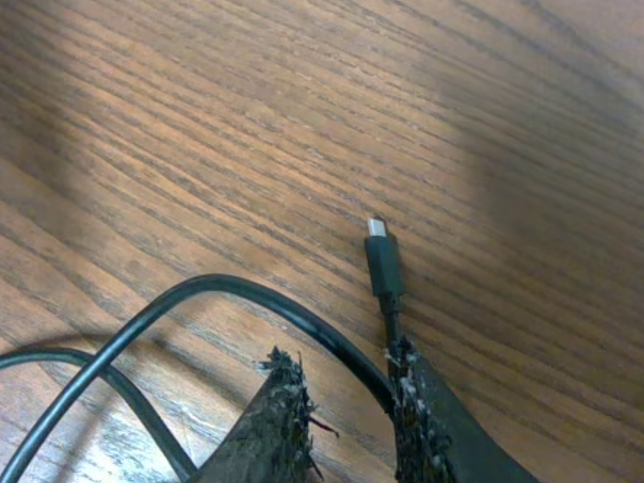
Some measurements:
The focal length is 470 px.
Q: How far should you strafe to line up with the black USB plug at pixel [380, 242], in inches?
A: From here, 0.6 in right.
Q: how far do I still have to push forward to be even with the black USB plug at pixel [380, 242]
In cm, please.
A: It's 7.9 cm.
